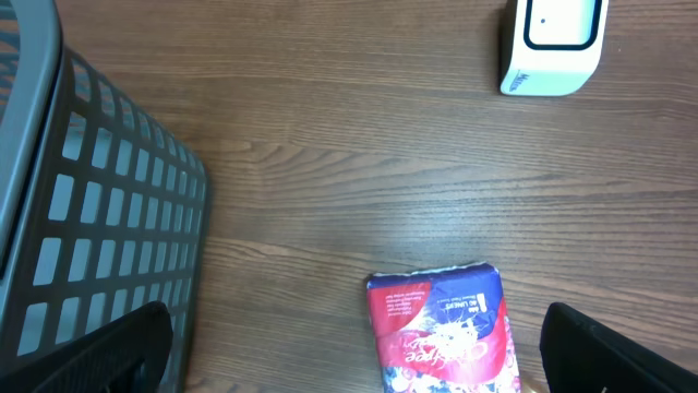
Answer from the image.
Operator: In this picture, how far from the camera is point (289, 43), in centimetres?
Robot: 47.0 cm
Operator: From point (446, 175), how far is point (243, 139), in centimetres?
Robot: 25.8 cm
Operator: Can you tell how far point (368, 192) is from the camera, in centimetres?
Robot: 42.8 cm
Operator: Which is at a greater distance from the camera, point (301, 116) or point (170, 277)?
Robot: point (301, 116)
Operator: Is distance camera to point (553, 49) smaller than 58 cm? (yes/no)
Robot: yes
Operator: What depth would a depth sensor at the camera report for point (446, 175), in centimetres?
Robot: 42.3 cm
